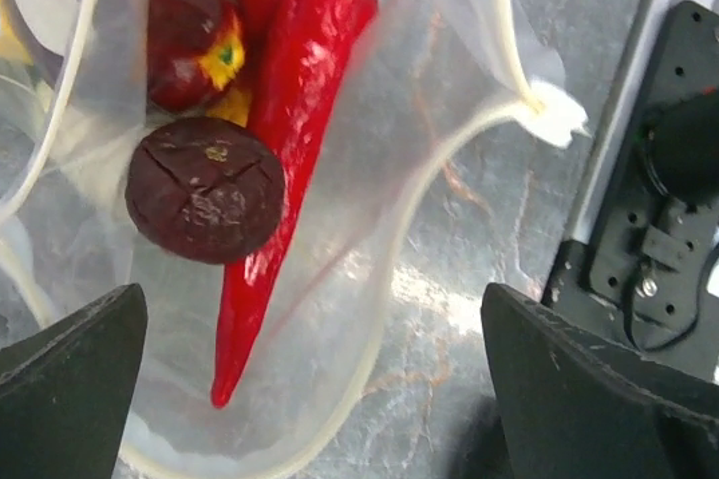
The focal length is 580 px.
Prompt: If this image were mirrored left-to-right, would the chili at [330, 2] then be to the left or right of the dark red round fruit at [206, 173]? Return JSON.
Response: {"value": "left"}

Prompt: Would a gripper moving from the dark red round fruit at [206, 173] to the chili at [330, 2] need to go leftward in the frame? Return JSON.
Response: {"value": "no"}

